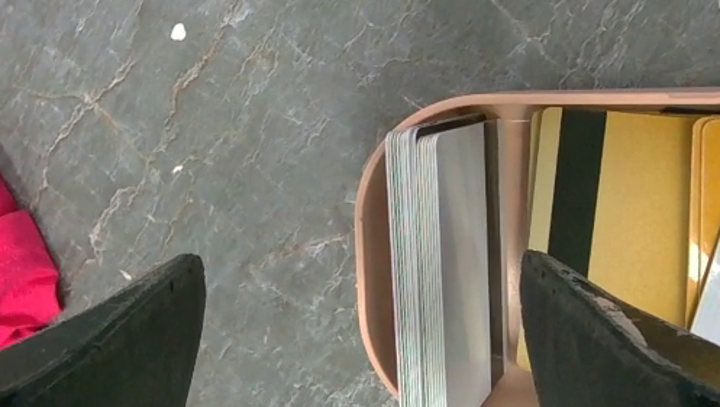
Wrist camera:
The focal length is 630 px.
Identify whichever of pixel column 289, row 259 and pixel column 399, row 235 lies farther from the camera.
pixel column 289, row 259
Under 8 centimetres from the camera, pixel column 713, row 189? Write 1 for yes and 0 for no.
0
How far is pixel column 465, row 343 from me, looking through this camera? Round it.
18 centimetres
Tell me how far into the scene pixel column 593, row 132 sits, measured from the camera. Round it.
18 centimetres
How far from the camera would you say pixel column 543, row 58 is? Round it.
20 centimetres
